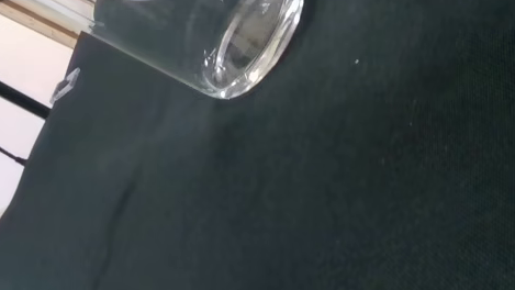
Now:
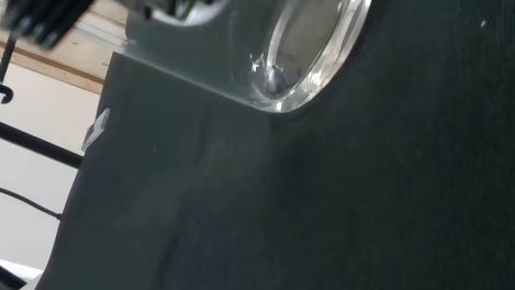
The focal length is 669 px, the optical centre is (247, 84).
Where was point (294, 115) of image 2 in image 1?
[233, 102]
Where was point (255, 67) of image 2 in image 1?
[207, 61]
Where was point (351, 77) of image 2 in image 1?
[275, 79]
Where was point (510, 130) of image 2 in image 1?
[360, 134]
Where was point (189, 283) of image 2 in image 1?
[138, 221]
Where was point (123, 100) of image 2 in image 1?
[91, 66]
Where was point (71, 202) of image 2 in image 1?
[38, 148]
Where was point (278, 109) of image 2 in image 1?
[222, 96]
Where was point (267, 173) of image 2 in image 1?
[207, 143]
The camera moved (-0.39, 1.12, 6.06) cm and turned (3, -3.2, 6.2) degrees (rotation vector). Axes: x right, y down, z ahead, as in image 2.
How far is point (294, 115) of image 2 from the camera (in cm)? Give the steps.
Match in image 1: (233, 102)
Lens distortion: small
Without the rotation = (233, 102) rotated by (-3, 3.2, -6.2) degrees = (274, 136)
Shift in y = 136 - 115 = 21 px
Pixels from centre = 136 - 84 = 52 px
Depth = (focal length * move down - pixels from centre * move ahead) / shift = (669 * 1.12 - 52 * 6.06) / 21 = (749.28 - 315.12) / 21 = 434.16 / 21 = 20.7 cm
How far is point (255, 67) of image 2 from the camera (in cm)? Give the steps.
Match in image 1: (207, 61)
Lens distortion: small
Without the rotation = (207, 61) rotated by (-3, 3.2, -6.2) degrees = (244, 98)
Shift in y = 98 - 67 = 31 px
Pixels from centre = 98 - 84 = 14 px
Depth = (focal length * move down - pixels from centre * move ahead) / shift = (669 * 1.12 - 14 * 6.06) / 31 = (749.28 - 84.84) / 31 = 664.44 / 31 = 21.4 cm
